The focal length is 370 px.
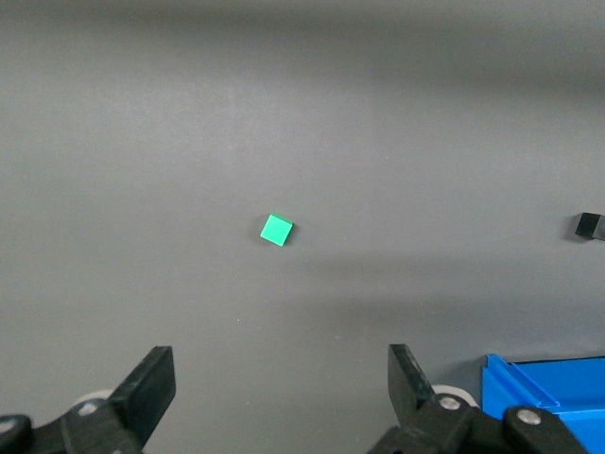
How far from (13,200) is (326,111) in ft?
1.61

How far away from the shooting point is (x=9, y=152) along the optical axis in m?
0.54

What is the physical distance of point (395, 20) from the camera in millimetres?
526

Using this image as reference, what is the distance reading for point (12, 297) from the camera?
1.869 ft

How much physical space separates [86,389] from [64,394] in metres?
0.04

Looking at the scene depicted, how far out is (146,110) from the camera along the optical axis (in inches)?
21.13

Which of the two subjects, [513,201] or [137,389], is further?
[513,201]

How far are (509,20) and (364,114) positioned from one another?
0.819ft

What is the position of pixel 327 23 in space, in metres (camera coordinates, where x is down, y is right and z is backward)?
(-0.300, 0.032, -0.525)

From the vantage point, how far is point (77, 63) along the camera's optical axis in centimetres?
52.5

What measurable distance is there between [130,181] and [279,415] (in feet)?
1.46

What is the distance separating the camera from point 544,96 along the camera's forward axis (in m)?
0.54

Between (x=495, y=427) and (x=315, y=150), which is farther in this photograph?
(x=315, y=150)

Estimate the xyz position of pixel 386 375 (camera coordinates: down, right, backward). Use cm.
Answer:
(23.7, 13.2, -59.9)

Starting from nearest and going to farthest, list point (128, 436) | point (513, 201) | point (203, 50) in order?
point (128, 436) < point (203, 50) < point (513, 201)

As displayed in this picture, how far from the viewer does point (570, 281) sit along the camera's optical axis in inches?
22.92

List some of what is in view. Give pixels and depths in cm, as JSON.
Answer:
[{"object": "green cube", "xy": [276, 230], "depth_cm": 55.1}, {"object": "black cube", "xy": [588, 226], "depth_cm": 55.8}]

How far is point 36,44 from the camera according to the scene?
51.9 cm
